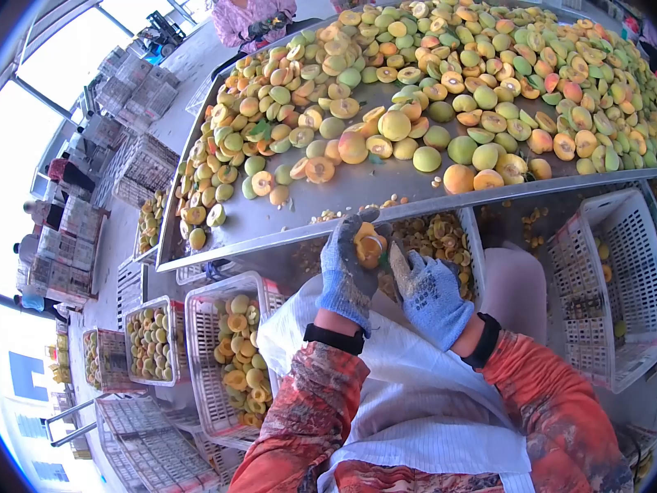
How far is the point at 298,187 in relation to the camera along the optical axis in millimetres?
590

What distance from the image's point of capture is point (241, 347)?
0.733 metres

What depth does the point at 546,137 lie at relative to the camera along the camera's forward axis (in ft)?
1.151

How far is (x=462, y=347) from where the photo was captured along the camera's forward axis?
0.249 meters

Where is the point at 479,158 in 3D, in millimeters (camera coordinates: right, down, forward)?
(281, -168, 392)

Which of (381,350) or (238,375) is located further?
(238,375)

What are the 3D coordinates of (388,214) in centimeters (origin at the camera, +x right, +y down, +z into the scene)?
(10.3, -5.6, 42.3)

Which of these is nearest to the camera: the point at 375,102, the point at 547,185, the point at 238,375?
the point at 547,185

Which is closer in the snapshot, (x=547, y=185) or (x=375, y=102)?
(x=547, y=185)

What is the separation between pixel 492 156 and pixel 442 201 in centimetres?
14.5

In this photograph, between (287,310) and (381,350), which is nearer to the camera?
(381,350)

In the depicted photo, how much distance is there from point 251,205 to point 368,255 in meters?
0.421

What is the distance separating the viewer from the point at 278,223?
0.584m

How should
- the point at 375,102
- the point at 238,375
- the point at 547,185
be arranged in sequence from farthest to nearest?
the point at 238,375 → the point at 375,102 → the point at 547,185

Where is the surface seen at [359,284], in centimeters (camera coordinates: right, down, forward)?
(3.5, 4.4, 29.0)

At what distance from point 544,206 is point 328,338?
95.0 cm

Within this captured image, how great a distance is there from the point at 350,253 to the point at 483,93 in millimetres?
507

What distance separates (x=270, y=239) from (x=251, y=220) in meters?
0.145

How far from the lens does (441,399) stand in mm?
286

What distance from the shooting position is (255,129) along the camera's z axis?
64.5 centimetres

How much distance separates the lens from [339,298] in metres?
0.274

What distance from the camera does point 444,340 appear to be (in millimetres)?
255

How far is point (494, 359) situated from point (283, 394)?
25.1cm
